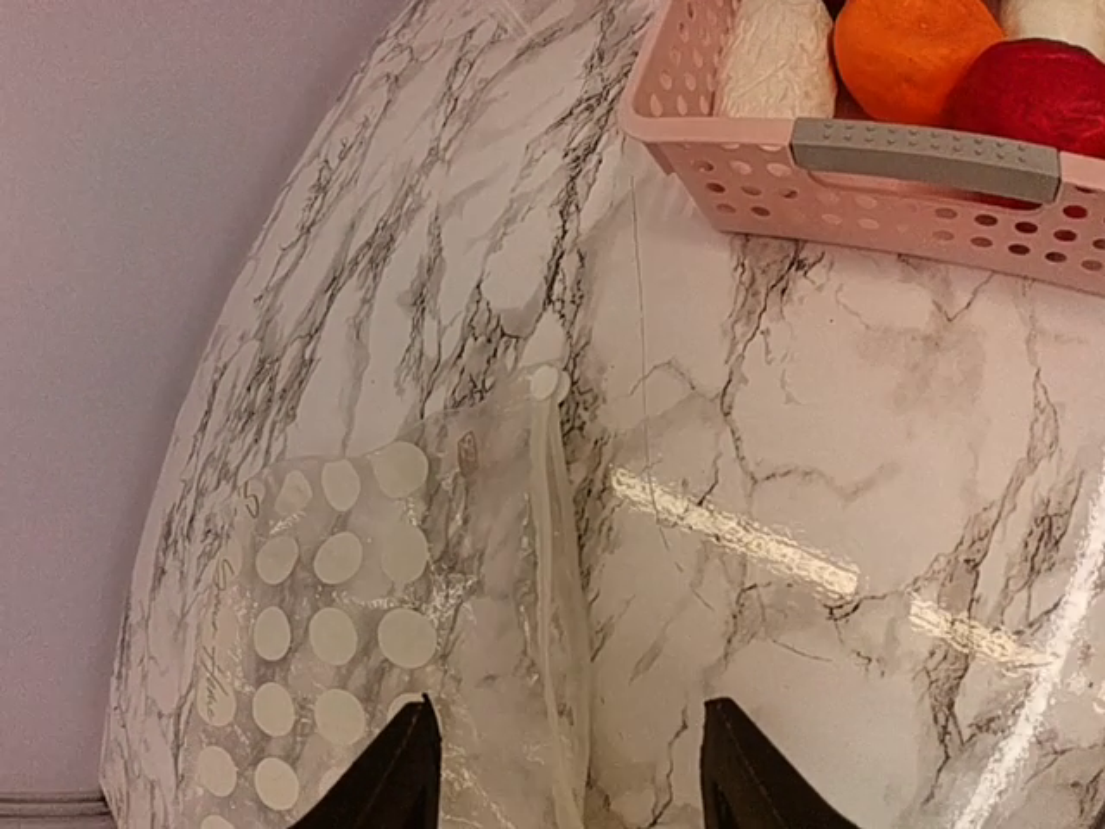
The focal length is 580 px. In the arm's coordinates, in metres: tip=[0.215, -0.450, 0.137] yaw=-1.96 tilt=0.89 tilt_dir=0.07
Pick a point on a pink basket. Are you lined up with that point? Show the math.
Pink basket: at (734, 182)
Where the gripper would land if it went straight down: (735, 666)
Error right in the picture ≈ 0.031 m
Error up in the picture ≈ 0.166 m
Picture right, in the arm's axes = (cos(yaw), sin(yaw)) = (cos(-1.96), sin(-1.96)) = (-0.379, -0.925)
Picture up, in the arm's axes = (-sin(yaw), cos(yaw)) = (0.925, -0.379)
Move = error right * picture right + error up * picture up = 0.031 * (-0.379, -0.925) + 0.166 * (0.925, -0.379) = (0.142, -0.092) m
New position = tip + move = (0.215, -0.450) + (0.142, -0.092) = (0.357, -0.542) m
Length of the move = sqrt(0.142^2 + (-0.092)^2) = 0.169 m
Lined up (within 0.02 m)? 0.169 >= 0.02, so no
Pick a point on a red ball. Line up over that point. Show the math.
Red ball: at (1026, 102)
Where the gripper would land if it went straight down: (735, 666)
Error right in the picture ≈ 0.137 m
Error up in the picture ≈ 0.151 m
Picture right, in the arm's axes = (cos(yaw), sin(yaw)) = (cos(-1.96), sin(-1.96)) = (-0.379, -0.925)
Picture up, in the arm's axes = (-sin(yaw), cos(yaw)) = (0.925, -0.379)
Move = error right * picture right + error up * picture up = 0.137 * (-0.379, -0.925) + 0.151 * (0.925, -0.379) = (0.088, -0.184) m
New position = tip + move = (0.215, -0.450) + (0.088, -0.184) = (0.303, -0.634) m
Length of the move = sqrt(0.088^2 + (-0.184)^2) = 0.204 m
Lined up already (within 0.02 m)? 0.204 >= 0.02, so no
